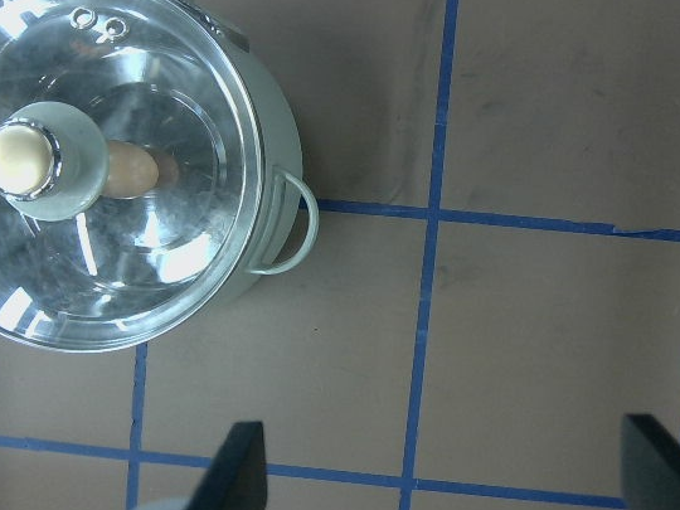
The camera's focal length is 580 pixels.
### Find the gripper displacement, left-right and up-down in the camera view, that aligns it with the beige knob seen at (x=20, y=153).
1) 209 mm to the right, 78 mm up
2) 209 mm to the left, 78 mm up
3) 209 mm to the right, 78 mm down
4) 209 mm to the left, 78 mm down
2

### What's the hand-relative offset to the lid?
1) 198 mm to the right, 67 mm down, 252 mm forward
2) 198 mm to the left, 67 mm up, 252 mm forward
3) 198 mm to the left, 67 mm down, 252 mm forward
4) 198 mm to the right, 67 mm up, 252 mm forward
2

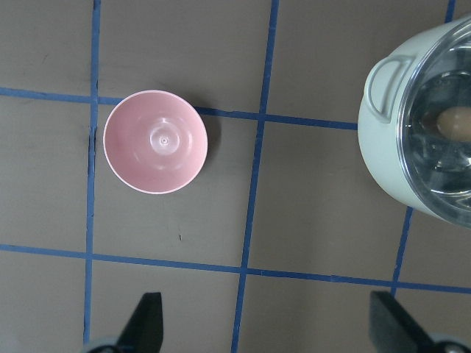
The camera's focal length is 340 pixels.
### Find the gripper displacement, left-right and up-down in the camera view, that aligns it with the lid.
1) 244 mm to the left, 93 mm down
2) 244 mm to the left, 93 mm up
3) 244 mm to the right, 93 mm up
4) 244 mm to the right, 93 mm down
3

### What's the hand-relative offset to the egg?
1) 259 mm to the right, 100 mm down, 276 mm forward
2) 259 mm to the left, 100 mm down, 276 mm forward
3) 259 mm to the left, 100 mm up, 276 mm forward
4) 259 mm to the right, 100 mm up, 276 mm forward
4

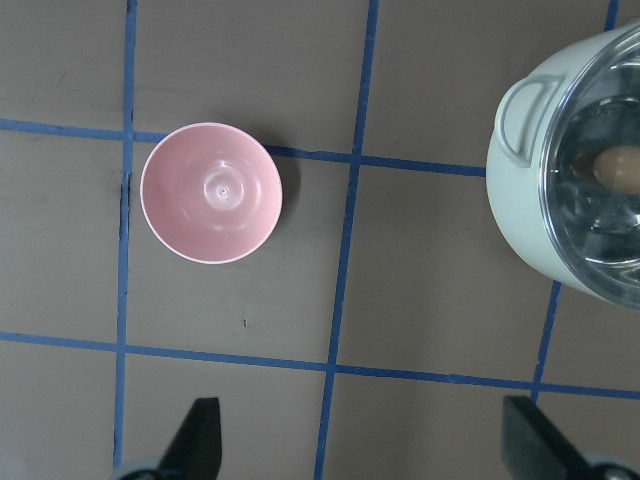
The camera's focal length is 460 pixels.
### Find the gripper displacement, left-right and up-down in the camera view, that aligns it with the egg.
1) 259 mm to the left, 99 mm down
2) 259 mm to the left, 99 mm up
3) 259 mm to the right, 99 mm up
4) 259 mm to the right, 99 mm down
3

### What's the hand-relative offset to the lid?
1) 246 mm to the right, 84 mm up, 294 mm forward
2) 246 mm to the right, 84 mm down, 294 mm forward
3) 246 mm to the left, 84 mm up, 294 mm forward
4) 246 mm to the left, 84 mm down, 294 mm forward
1

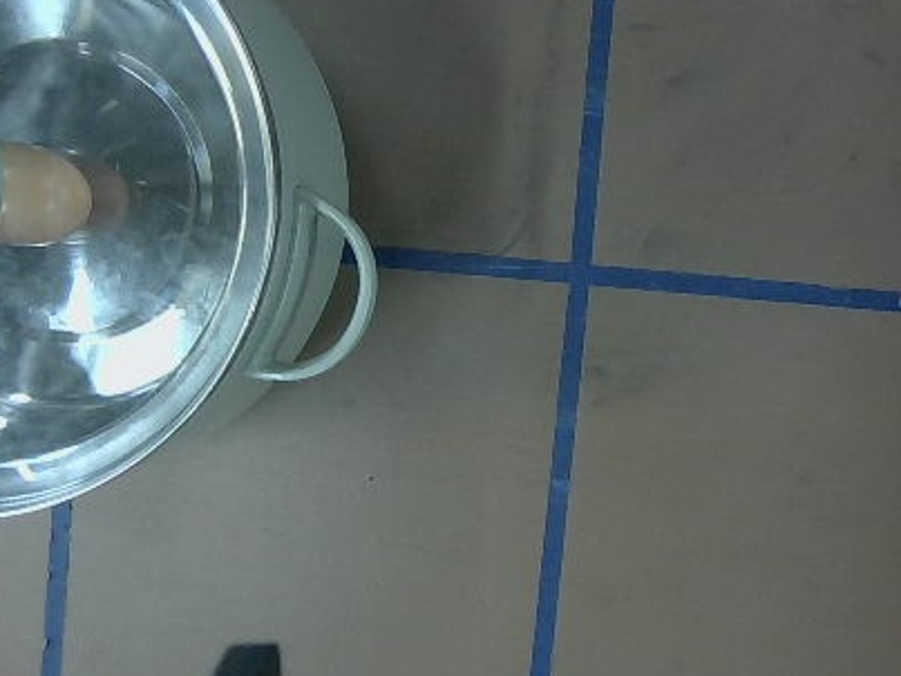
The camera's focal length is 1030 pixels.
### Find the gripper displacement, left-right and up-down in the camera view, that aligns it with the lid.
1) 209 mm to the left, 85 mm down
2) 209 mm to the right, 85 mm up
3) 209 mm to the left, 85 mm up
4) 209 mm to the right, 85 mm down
3

